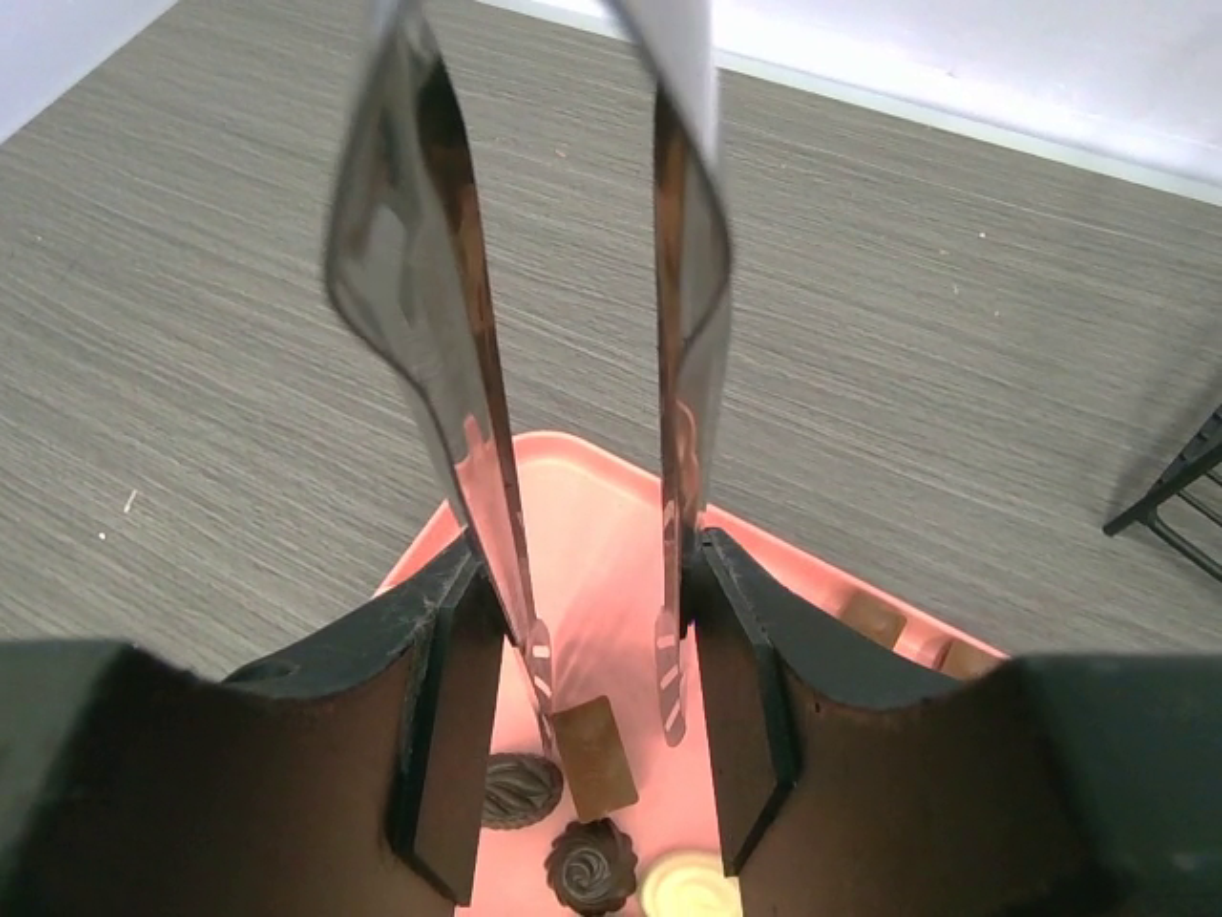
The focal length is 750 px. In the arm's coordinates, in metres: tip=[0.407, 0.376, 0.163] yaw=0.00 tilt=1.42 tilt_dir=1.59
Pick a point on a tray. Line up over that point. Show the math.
Tray: at (592, 554)
Spot straight below the gripper: (630, 706)
Error right in the image ~ -0.015 m
Error up in the image ~ 0.058 m
Image right, in the arm's axes = (cos(yaw), sin(yaw)) = (cos(0.00), sin(0.00)) = (1.000, 0.000)
Image up, in the arm's axes = (-sin(yaw), cos(yaw)) = (0.000, 1.000)
Move = error right * image right + error up * image up = -0.015 * (1.000, 0.000) + 0.058 * (0.000, 1.000) = (-0.015, 0.058) m
New position = tip + move = (0.407, 0.376) + (-0.015, 0.058) = (0.392, 0.434) m
Length of the move = sqrt((-0.015)**2 + 0.058**2) = 0.060 m
Lined up already (within 0.02 m)? 0.060 >= 0.02, so no
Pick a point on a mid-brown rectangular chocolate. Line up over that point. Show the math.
Mid-brown rectangular chocolate: at (594, 751)
Spot straight below the gripper: (630, 706)
Error right in the image ~ -0.012 m
Error up in the image ~ -0.017 m
Image right, in the arm's axes = (cos(yaw), sin(yaw)) = (cos(0.00), sin(0.00)) = (1.000, 0.000)
Image up, in the arm's axes = (-sin(yaw), cos(yaw)) = (0.000, 1.000)
Move = error right * image right + error up * image up = -0.012 * (1.000, 0.000) + (-0.017) * (0.000, 1.000) = (-0.012, -0.017) m
New position = tip + move = (0.407, 0.376) + (-0.012, -0.017) = (0.395, 0.359) m
Length of the move = sqrt((-0.012)**2 + (-0.017)**2) = 0.021 m
Lined up already (within 0.02 m)? 0.021 >= 0.02, so no
